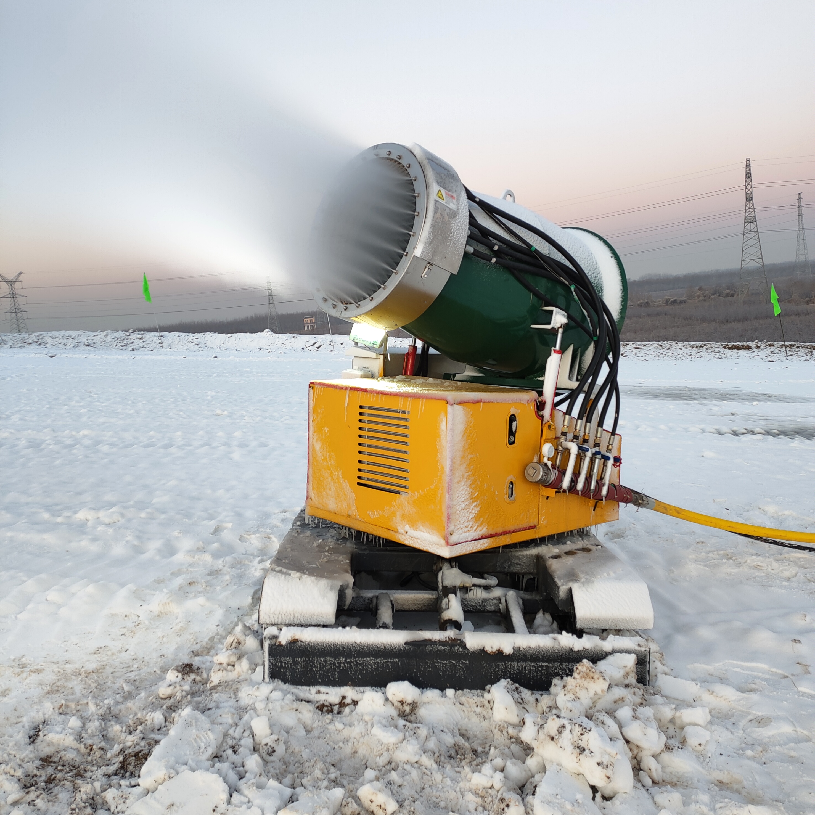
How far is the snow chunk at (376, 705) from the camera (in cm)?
206.4
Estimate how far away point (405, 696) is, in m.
2.092
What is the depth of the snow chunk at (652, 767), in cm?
180.1
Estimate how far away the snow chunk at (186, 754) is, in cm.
185.0
